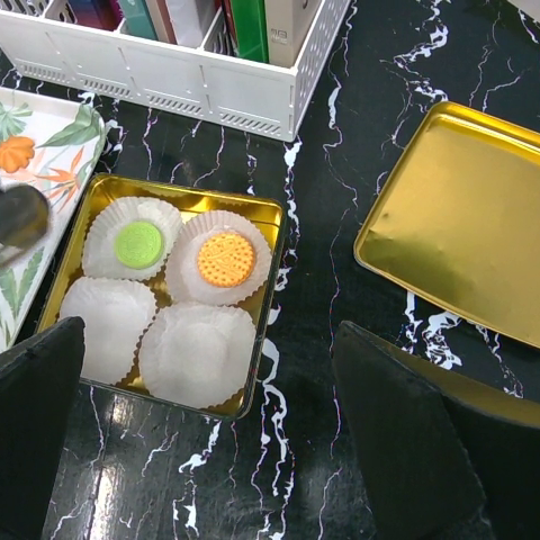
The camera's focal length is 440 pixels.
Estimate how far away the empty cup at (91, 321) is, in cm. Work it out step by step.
Real size ≈ 7.1 cm
Opposite edges: (61, 308), (138, 341)
Size in pixels = √((138 − 61)² + (341 − 308)²) = 84 px
Distance from the camera = focal length × real size / size in pixels = 440 × 7.1 / 84 = 37.2 cm
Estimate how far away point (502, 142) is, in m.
0.382
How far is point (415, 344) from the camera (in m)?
0.345
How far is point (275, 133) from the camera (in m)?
0.416
